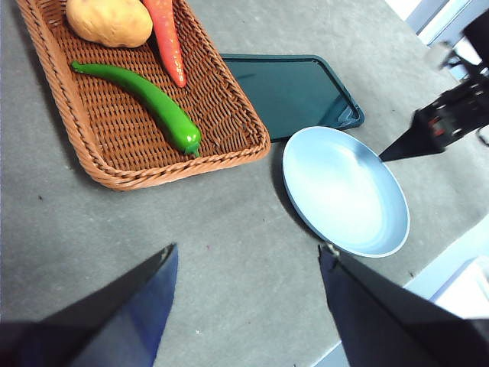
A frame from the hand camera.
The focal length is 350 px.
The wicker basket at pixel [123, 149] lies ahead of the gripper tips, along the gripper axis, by 23 cm.
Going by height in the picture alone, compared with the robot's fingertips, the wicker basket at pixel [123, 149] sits higher.
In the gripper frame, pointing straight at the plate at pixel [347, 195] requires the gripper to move down.
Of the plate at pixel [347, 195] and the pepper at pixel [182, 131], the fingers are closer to the pepper.
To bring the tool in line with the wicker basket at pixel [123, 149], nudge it left.
